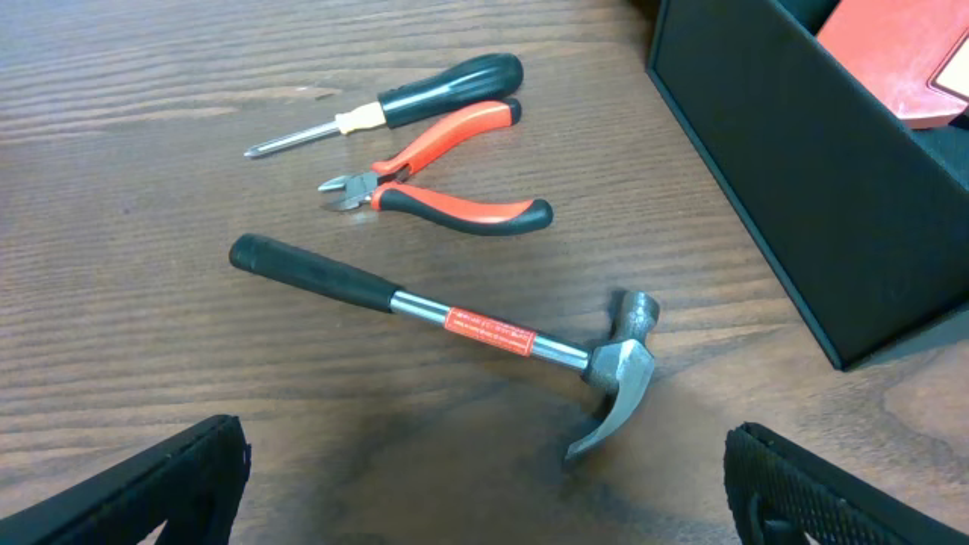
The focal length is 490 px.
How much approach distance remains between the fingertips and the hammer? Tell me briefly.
Around 7.0 centimeters forward.
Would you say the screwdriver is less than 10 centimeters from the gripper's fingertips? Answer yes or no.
No.
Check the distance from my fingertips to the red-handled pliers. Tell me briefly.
My estimate: 15.7 centimeters.
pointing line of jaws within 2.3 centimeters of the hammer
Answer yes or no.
No.
